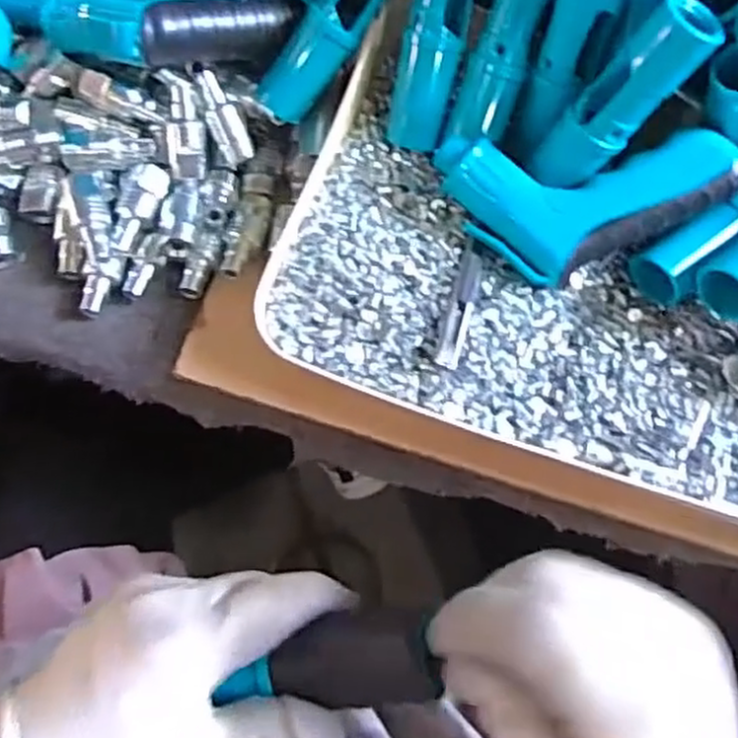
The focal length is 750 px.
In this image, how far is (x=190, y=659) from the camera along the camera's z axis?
27.1cm

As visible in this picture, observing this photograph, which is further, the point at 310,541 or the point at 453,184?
the point at 310,541

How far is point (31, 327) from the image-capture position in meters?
0.409

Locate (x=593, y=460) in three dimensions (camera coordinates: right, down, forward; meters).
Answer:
(0.105, 0.042, 0.360)

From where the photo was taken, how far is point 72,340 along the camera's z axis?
0.408m

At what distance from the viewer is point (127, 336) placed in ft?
1.342

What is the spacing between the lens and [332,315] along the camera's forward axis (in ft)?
1.211

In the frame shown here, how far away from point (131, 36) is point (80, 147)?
0.076 m

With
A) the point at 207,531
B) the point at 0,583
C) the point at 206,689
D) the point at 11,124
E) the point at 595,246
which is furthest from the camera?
the point at 207,531

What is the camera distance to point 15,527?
1.813 feet

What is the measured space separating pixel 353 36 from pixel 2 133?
8.00 inches

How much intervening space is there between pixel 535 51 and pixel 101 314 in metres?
0.264

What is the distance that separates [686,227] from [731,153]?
0.039 metres

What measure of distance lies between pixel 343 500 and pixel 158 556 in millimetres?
396

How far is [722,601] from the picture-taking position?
58.6 centimetres

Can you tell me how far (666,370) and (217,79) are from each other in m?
0.286

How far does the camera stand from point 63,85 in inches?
16.69

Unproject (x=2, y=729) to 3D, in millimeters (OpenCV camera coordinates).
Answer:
(-133, 130, 275)

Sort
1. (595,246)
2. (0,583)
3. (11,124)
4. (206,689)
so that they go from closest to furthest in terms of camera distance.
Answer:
(206,689) → (595,246) → (11,124) → (0,583)

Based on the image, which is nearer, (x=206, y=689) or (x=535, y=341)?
(x=206, y=689)

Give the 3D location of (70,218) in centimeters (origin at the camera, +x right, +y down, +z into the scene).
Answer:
(-16.3, -8.2, 40.1)

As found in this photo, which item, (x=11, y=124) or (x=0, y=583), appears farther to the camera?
(x=0, y=583)

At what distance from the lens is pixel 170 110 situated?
1.331 ft
